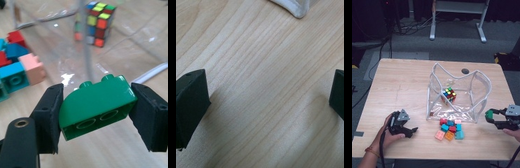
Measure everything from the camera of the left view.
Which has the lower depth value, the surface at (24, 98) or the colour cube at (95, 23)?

surface at (24, 98)

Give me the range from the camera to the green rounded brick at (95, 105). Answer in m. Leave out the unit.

0.083

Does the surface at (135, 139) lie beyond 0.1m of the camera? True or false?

True.

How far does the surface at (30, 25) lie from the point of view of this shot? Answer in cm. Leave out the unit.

32.6

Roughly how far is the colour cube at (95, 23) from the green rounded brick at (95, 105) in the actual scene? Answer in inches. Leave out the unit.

8.2

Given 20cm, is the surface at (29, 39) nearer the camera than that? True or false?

False.

